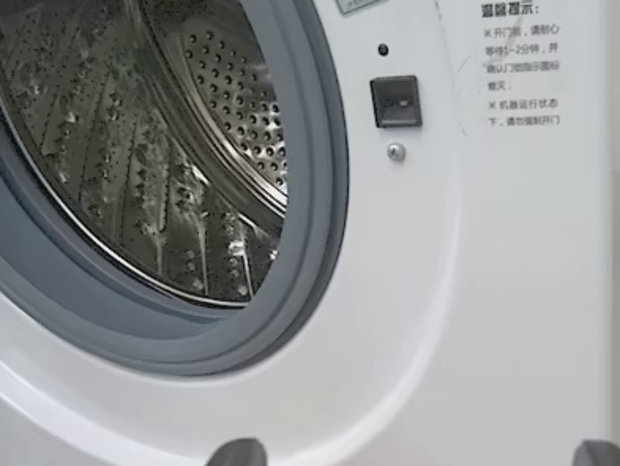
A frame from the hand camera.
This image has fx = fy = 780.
From where the picture was taken, point (593, 263) is about 323 mm away.
The range from the camera to point (2, 141) is 603 mm.
Point (600, 59) lies at a distance from point (593, 263) of about 85 mm.
For point (8, 378) versus point (508, 327), the deeper object is point (8, 378).
Point (380, 405) has a depth from the camera of 431 mm.
